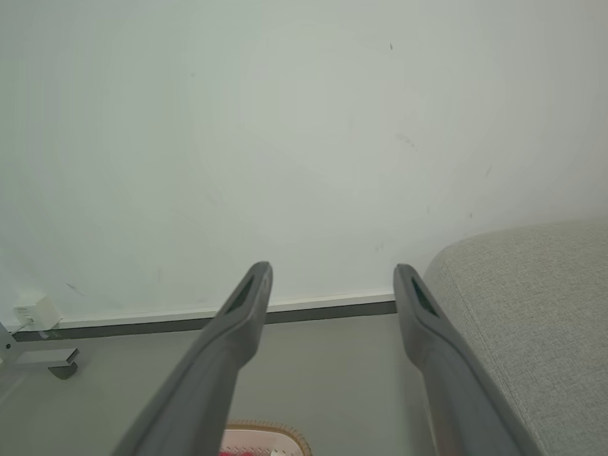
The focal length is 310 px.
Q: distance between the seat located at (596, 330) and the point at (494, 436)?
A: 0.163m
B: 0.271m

B: 0.271m

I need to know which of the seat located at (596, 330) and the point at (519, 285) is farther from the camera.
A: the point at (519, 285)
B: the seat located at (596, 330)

A: the point at (519, 285)

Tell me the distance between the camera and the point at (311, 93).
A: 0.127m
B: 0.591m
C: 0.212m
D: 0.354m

B: 0.591m

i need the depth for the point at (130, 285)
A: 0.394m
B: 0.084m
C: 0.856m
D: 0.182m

C: 0.856m

